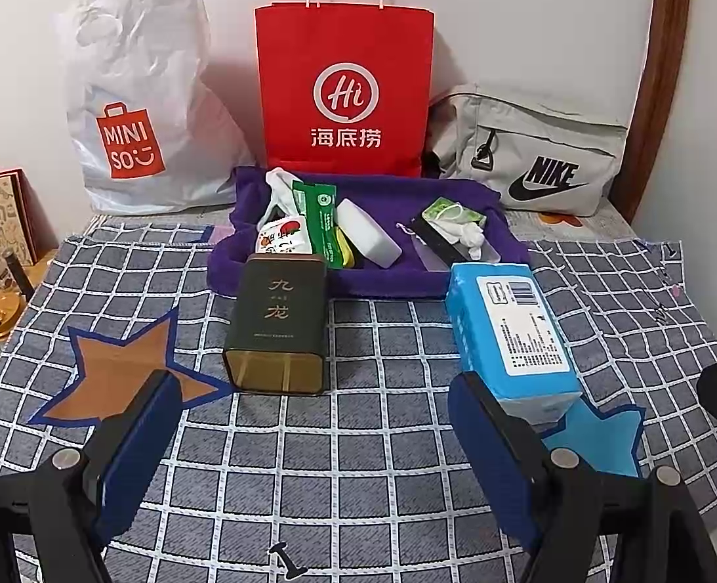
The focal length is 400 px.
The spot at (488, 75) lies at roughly 586 mm from the camera.
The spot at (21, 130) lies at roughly 541 mm from the camera.
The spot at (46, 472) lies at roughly 60 mm from the camera.
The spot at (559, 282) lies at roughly 464 mm from the camera.
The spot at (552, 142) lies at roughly 531 mm from the camera.
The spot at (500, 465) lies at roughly 84 mm from the camera.
